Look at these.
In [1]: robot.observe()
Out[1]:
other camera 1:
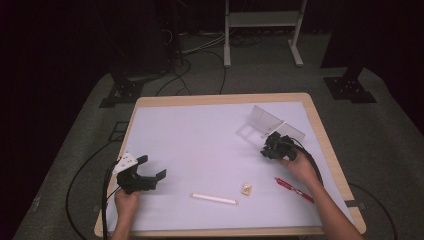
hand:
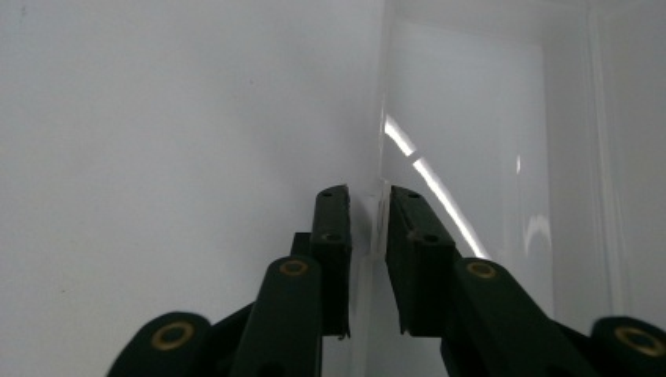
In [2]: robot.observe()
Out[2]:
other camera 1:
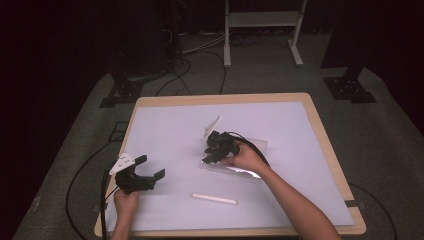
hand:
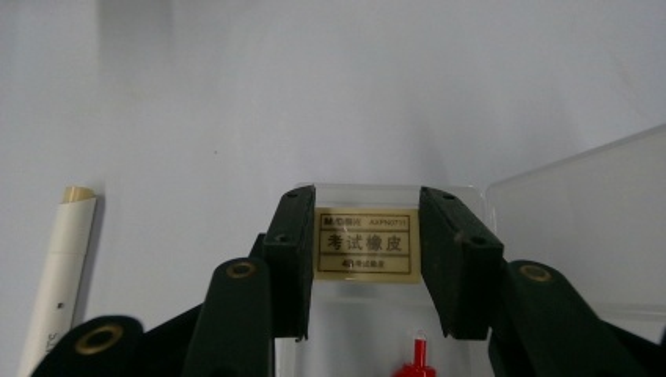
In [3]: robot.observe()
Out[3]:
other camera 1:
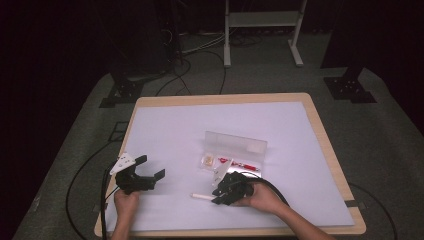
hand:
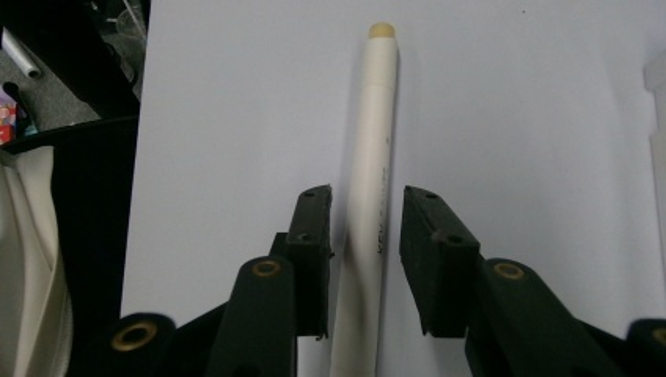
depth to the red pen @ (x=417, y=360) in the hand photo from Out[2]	12.1cm
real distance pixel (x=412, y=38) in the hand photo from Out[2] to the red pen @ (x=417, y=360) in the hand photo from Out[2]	14.9cm
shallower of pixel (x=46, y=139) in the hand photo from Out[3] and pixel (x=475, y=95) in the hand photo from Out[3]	pixel (x=475, y=95) in the hand photo from Out[3]
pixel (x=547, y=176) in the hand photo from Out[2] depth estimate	14.9cm
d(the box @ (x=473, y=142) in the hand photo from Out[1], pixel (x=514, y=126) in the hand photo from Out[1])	1.9cm
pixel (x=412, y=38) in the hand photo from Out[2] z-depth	17.5cm
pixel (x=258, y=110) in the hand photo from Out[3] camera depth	13.5cm
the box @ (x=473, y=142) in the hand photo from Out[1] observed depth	12.9cm
